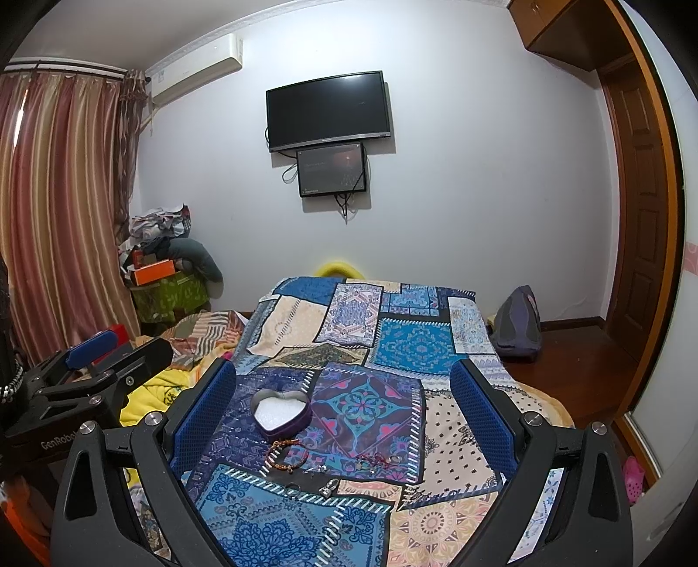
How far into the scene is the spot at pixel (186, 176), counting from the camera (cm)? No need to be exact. Somewhere near 166 centimeters.
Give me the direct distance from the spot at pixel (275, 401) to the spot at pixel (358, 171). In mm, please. Straight line: 1306 millimeters.
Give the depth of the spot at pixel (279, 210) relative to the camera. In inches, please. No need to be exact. Looks like 64 inches.
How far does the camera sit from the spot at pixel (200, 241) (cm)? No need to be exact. The camera is 180 centimeters from the spot at pixel (200, 241).
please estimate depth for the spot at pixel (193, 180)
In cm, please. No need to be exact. It's 167 centimeters away.
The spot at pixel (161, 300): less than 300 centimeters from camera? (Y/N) Y
